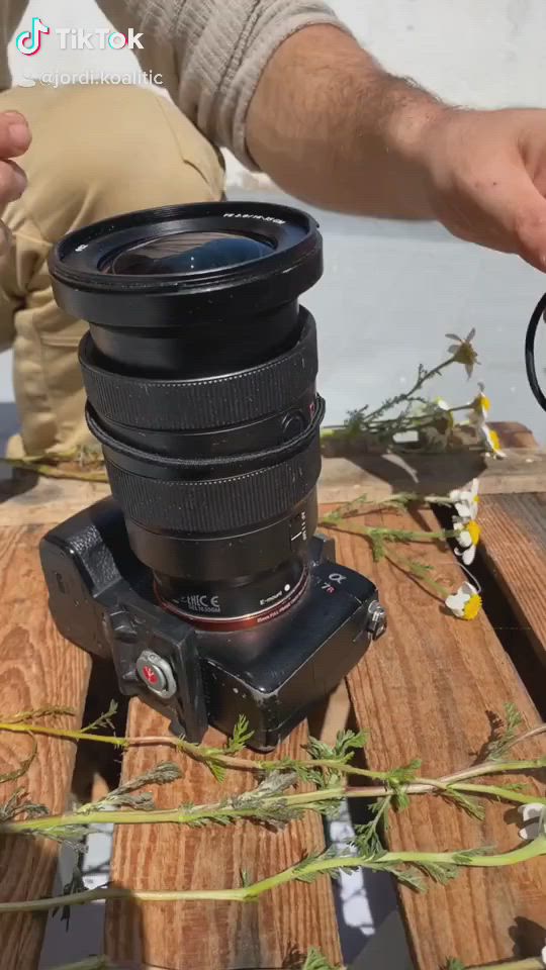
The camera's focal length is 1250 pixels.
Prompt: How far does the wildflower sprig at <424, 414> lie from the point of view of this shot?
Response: 26.9 inches

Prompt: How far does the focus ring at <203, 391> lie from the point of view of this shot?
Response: 16.2 inches

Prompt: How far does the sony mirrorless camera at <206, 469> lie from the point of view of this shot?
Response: 16.8 inches

